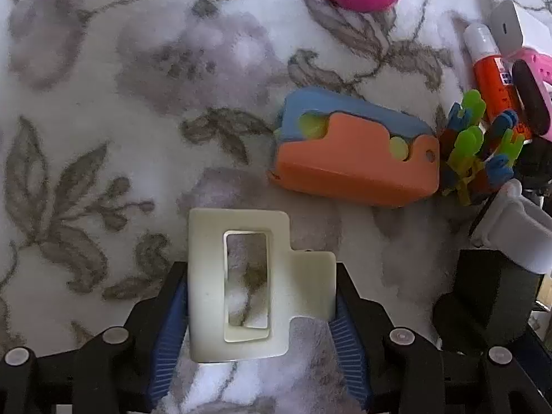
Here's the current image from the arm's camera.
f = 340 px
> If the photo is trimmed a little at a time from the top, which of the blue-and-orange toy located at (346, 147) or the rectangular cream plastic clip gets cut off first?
the blue-and-orange toy
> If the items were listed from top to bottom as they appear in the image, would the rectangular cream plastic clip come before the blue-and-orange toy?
no
